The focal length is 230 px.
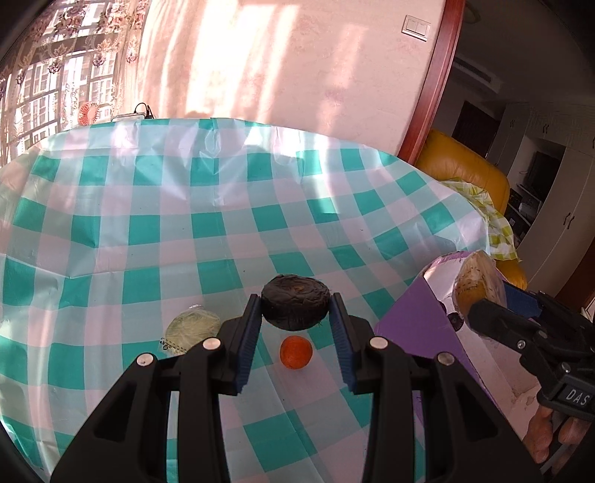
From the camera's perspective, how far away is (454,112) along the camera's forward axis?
3160 millimetres

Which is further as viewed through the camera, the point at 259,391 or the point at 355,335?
the point at 259,391

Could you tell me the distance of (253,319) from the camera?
0.100 meters

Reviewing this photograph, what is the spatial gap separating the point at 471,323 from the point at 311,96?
0.821m

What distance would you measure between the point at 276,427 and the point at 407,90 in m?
0.855

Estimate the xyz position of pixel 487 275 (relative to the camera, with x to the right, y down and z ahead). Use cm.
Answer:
(11.4, 1.9, 10.1)

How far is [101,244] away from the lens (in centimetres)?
26.7

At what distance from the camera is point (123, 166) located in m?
0.301

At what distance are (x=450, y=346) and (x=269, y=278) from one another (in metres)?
0.247

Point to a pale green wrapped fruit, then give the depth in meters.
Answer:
[193,329], 0.193 meters

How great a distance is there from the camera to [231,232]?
0.372m

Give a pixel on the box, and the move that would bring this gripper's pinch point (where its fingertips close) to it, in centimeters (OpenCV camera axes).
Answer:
(413,316), offset (12.7, 4.4, 8.7)

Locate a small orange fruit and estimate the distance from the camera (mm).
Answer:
[296, 351], 210 mm

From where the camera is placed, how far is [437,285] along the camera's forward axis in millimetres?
320

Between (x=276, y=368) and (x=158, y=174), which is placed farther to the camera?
(x=158, y=174)

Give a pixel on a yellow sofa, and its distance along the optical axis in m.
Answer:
(465, 171), 1.036 m

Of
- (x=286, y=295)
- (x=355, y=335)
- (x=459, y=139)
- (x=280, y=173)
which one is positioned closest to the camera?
(x=355, y=335)

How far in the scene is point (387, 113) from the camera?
2.036 ft

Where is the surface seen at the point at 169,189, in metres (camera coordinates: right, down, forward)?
(-0.227, -0.097, 0.357)

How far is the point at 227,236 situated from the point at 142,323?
7.73 inches

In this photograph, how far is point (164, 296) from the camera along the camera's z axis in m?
0.251
